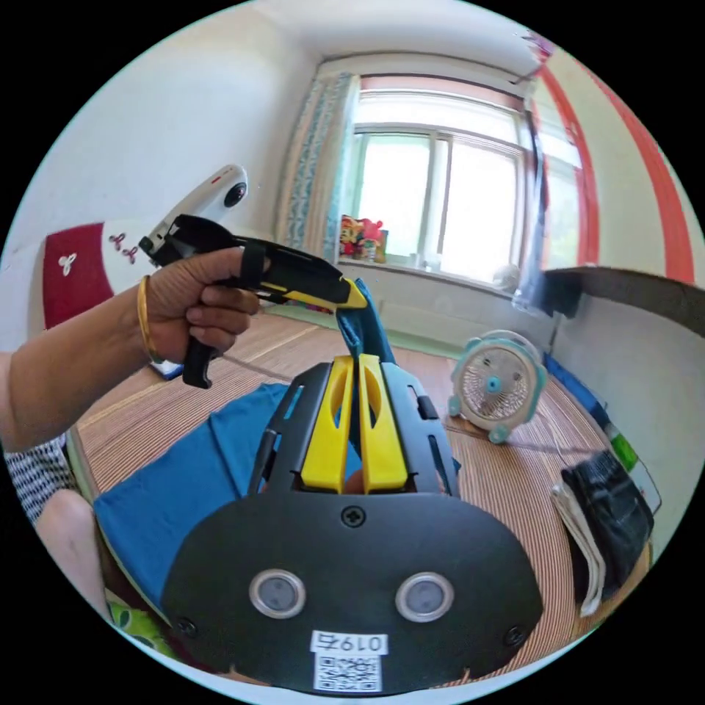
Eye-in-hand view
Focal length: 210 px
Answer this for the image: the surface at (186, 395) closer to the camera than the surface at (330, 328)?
yep
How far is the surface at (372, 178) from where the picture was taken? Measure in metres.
about 1.66 metres
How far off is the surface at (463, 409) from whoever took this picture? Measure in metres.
about 0.70 metres
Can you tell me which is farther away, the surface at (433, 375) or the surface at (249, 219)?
the surface at (249, 219)
